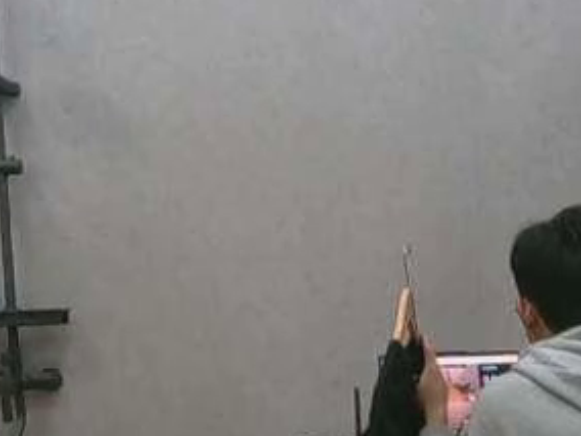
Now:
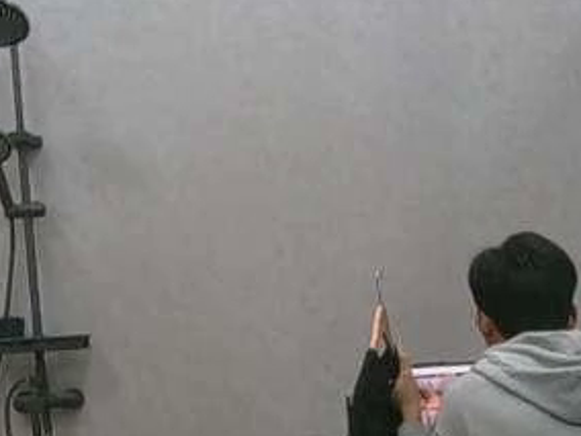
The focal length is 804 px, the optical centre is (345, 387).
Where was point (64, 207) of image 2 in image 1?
[43, 165]
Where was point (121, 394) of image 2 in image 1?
[104, 375]
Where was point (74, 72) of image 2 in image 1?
[58, 11]
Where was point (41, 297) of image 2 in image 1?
[16, 265]
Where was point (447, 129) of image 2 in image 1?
[475, 90]
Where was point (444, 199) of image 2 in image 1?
[470, 169]
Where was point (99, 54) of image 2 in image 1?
out of view
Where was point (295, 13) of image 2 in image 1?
out of view
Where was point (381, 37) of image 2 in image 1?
out of view
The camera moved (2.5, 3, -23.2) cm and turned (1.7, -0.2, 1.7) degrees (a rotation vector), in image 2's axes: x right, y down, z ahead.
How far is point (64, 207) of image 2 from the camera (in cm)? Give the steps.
In image 1: (43, 165)
Lens distortion: small
Corrected for the turn = (43, 165) rotated by (-1.7, 0.2, -1.7) degrees = (42, 200)
Disparity in x = 42 - 64 = -22 px
Pixels from centre = 42 - 345 = -303 px
Depth = (focal length * move right - pixels from centre * move ahead) / disparity = (804 * 2.5 - (-303) * (-23.2)) / (-22) = (2010 - 7029.6) / (-22) = -5019.6 / (-22) = 228.2 cm
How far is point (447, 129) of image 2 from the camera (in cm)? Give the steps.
In image 1: (475, 90)
Lens distortion: small
Corrected for the turn = (475, 90) rotated by (-1.7, 0.2, -1.7) degrees = (468, 113)
Disparity in x = 468 - 447 = 21 px
Pixels from centre = 468 - 345 = 123 px
Depth = (focal length * move right - pixels from centre * move ahead) / disparity = (804 * 2.5 - 123 * (-23.2)) / 21 = (2010 - (-2853.6)) / 21 = 4863.6 / 21 = 231.6 cm
